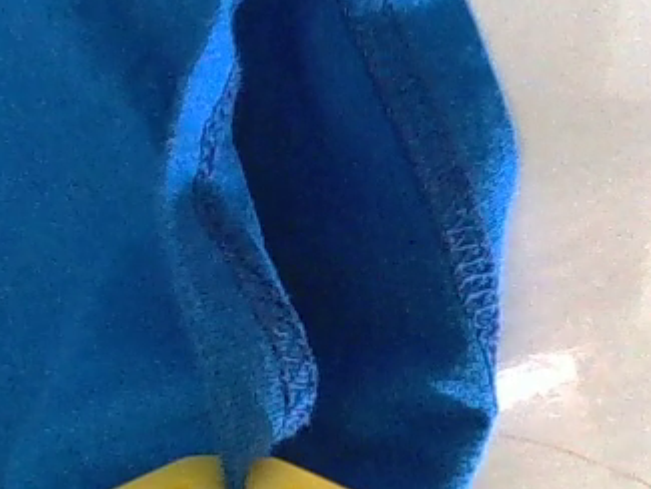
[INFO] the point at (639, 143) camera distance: 123 millimeters
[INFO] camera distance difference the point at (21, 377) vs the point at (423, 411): 22 millimeters
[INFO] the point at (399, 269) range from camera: 127 millimeters
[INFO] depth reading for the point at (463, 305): 127 millimeters
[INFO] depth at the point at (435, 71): 120 millimeters
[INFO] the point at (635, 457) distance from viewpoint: 140 millimeters
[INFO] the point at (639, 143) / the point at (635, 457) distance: 54 millimeters
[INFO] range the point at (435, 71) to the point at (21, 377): 101 millimeters
